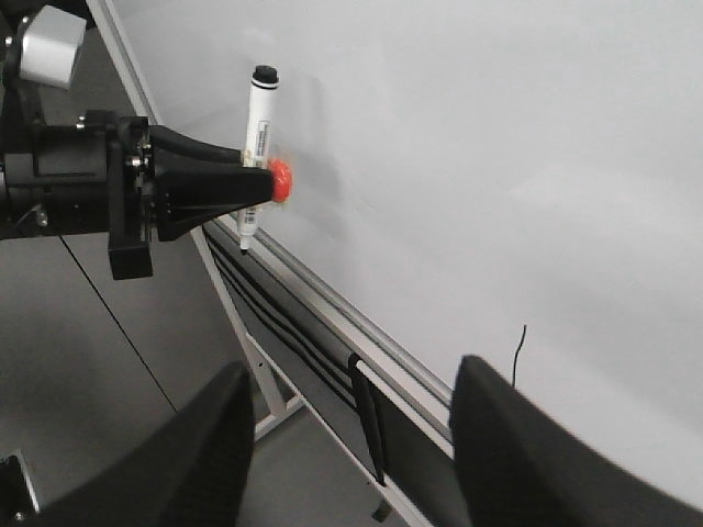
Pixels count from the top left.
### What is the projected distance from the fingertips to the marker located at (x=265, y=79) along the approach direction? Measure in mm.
215 millimetres

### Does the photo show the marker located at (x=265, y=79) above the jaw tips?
yes

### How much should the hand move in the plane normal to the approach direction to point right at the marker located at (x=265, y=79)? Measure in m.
0.048 metres left; 0.055 metres up

